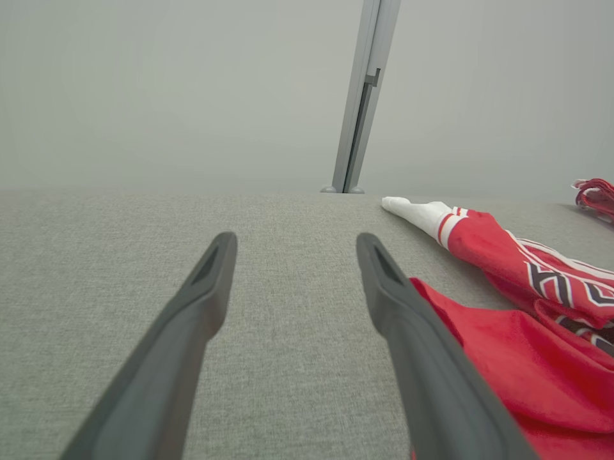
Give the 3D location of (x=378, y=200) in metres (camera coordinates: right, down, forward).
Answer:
(0.094, -0.040, 0.416)

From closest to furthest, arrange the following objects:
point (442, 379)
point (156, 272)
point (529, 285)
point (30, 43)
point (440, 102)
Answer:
point (442, 379) → point (529, 285) → point (156, 272) → point (30, 43) → point (440, 102)

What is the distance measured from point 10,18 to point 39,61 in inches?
2.85

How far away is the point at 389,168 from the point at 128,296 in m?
0.63

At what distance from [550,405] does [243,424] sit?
0.543 feet

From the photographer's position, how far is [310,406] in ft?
0.57

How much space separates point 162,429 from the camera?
5.3 centimetres

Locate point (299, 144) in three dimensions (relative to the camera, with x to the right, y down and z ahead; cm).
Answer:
(-1.8, -18.2, 66.2)

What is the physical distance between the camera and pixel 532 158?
0.76 m

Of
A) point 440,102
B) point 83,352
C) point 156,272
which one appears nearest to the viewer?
point 83,352

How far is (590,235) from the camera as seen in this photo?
15.61 inches

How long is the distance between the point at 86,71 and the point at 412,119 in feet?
2.09

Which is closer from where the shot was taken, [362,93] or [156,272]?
[156,272]

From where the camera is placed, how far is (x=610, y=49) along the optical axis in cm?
63.1

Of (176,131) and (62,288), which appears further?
(176,131)

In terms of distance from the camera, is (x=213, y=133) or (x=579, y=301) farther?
(x=213, y=133)

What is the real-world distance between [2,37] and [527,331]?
0.82 meters

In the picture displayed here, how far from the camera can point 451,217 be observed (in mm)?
294

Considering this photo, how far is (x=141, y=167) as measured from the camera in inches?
25.31

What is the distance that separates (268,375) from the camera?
7.34 inches

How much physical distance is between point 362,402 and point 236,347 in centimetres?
8.3

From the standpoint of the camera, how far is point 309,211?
14.33 inches

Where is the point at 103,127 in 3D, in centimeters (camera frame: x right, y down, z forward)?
(-39.6, -20.0, 59.1)
